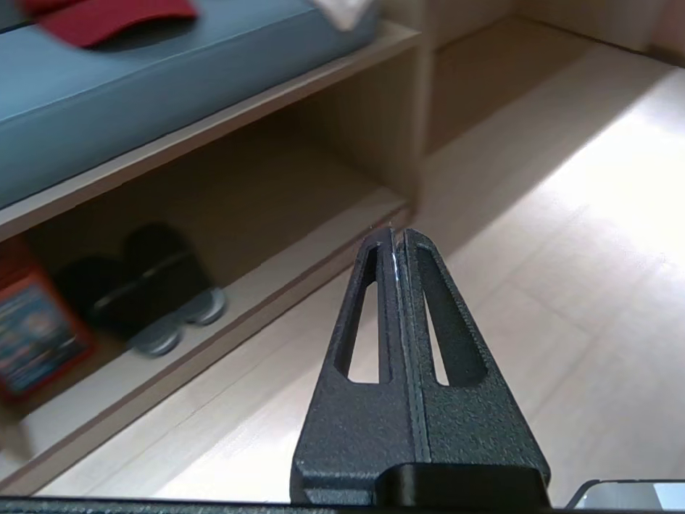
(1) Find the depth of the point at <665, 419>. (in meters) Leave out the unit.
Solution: 0.723
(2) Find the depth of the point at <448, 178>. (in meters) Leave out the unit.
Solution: 1.150
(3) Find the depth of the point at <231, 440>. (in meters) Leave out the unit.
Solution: 0.731
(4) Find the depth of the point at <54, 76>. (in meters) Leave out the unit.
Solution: 0.513
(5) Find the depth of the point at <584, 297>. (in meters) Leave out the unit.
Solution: 0.889
